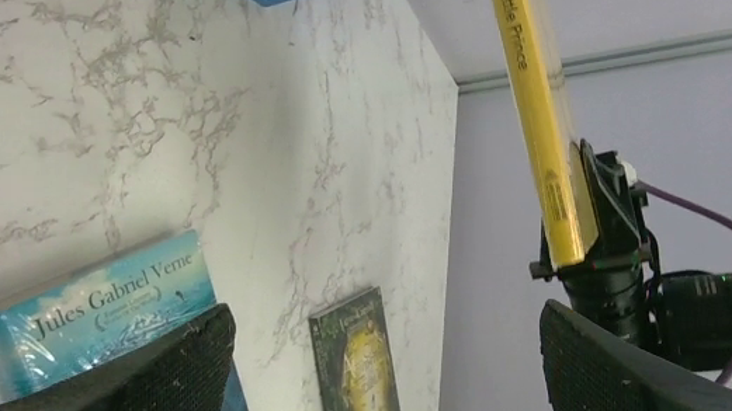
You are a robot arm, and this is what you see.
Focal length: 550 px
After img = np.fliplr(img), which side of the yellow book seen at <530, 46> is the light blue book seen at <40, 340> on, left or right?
Right

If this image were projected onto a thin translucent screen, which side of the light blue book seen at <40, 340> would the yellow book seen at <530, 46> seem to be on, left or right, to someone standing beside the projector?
Right

